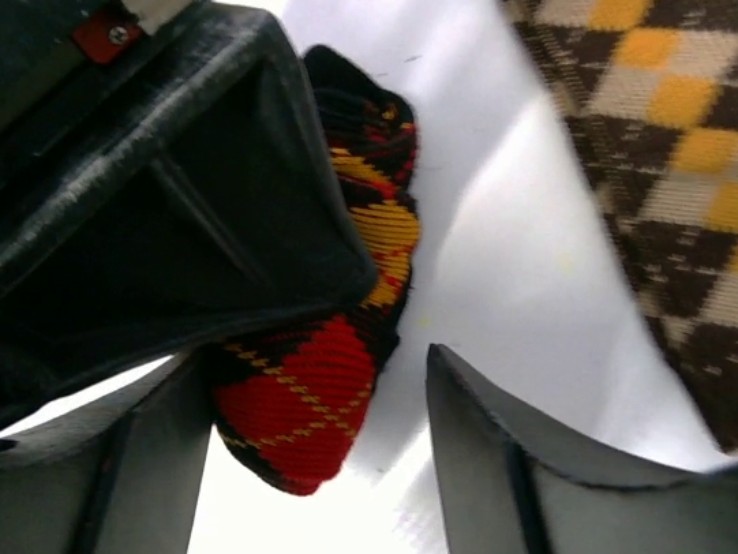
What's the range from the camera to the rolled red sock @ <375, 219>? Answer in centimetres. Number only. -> 13.8
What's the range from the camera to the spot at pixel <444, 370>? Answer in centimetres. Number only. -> 13.1
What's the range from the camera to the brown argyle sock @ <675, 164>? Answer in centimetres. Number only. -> 13.1
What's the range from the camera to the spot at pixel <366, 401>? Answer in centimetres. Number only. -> 13.8
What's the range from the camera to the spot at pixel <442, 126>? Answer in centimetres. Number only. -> 15.9
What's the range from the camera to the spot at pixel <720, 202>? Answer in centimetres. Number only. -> 13.0
